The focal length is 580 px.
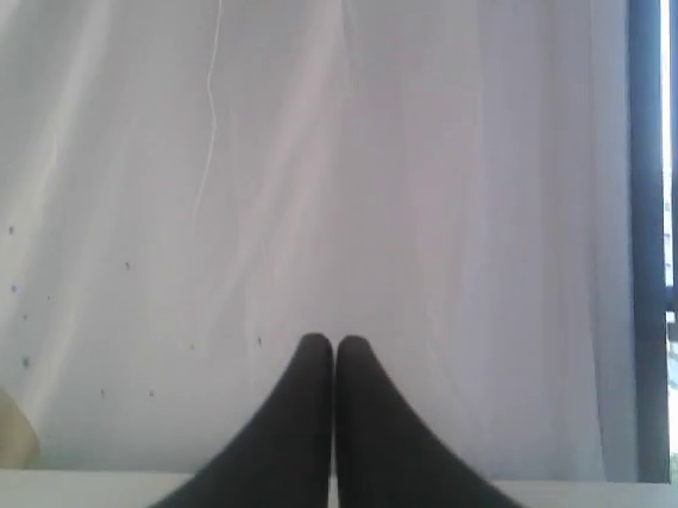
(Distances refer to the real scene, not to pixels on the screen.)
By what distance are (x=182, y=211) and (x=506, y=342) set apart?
1.486 ft

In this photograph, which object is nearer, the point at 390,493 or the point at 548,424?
the point at 390,493

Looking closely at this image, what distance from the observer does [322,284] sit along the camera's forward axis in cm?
76.7

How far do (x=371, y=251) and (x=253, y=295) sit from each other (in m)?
0.168

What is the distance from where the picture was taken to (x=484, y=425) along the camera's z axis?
764mm

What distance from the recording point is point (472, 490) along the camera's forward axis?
6.8cm

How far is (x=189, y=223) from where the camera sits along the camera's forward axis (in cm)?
77.9

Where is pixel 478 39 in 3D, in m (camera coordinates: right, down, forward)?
(0.171, -0.262, 0.716)

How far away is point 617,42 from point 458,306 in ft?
1.209

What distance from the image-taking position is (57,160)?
78.5cm

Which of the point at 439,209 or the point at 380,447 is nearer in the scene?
the point at 380,447

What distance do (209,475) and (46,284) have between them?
83.8cm

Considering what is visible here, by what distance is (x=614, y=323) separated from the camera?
73.8 centimetres

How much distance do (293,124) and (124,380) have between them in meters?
0.423

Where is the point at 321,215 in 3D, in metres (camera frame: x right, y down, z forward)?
(-0.022, -0.050, 0.758)

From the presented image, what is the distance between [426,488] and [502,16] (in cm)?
74.1

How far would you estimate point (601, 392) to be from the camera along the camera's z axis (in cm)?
74.9

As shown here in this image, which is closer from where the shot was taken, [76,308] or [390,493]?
[390,493]

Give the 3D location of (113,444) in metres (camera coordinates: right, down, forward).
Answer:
(-0.316, 0.267, 0.831)

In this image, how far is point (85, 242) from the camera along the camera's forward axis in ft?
2.619

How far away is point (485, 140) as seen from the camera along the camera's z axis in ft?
2.387
